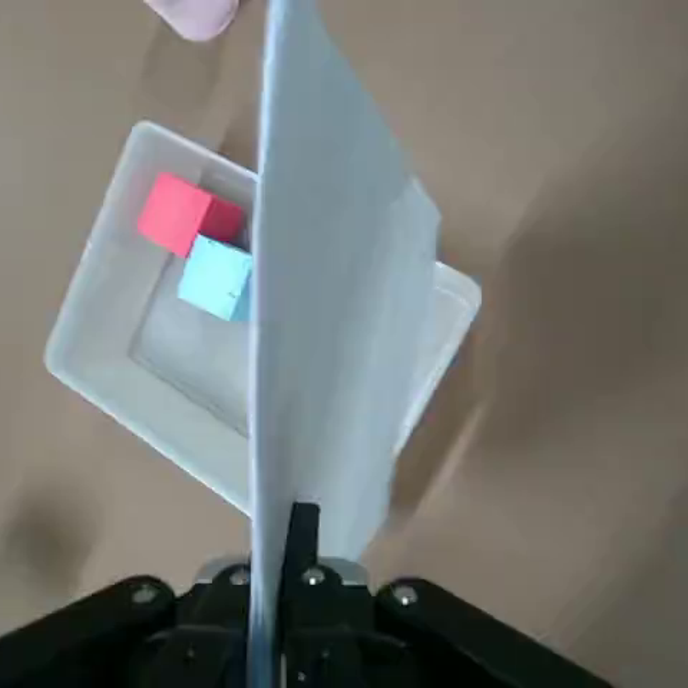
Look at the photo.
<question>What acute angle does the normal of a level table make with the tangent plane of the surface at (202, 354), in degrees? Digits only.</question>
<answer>90</answer>
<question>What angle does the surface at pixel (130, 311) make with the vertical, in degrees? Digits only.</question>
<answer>4</answer>
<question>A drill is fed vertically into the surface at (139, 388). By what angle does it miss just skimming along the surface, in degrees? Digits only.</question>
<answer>4</answer>
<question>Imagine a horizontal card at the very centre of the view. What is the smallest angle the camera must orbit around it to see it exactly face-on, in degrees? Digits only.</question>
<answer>18</answer>
